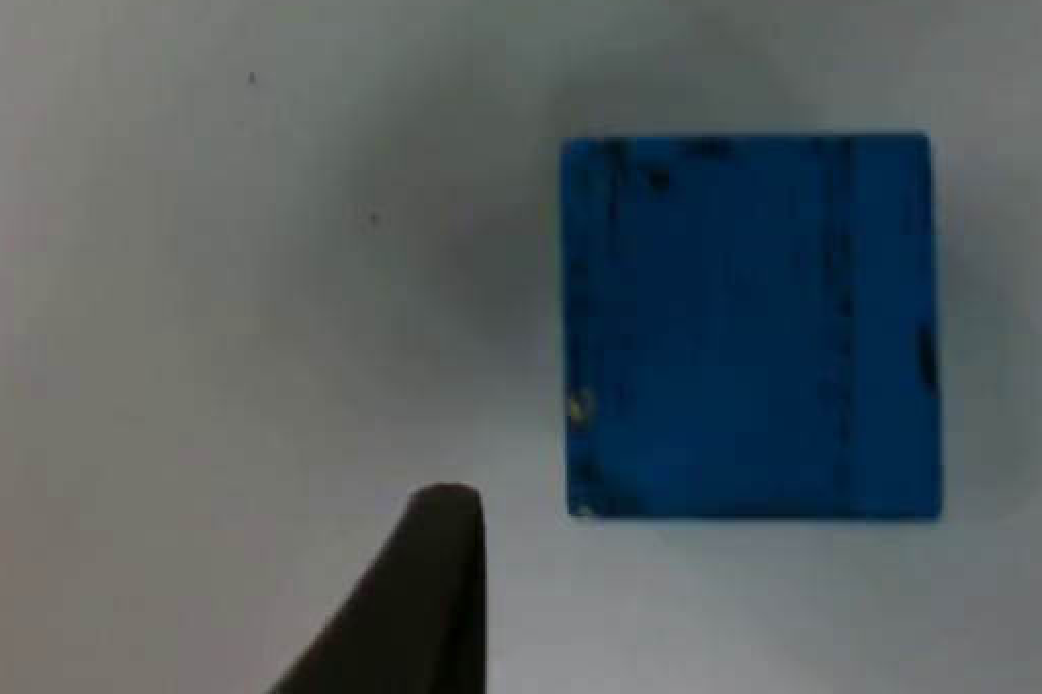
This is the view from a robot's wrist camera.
The blue block — how wide is it in reality? I need it in millimeters. Just the number.
=> 50
From where this photo was taken, how far away is the blue block? I need it in millimeters. Just the number.
=> 171
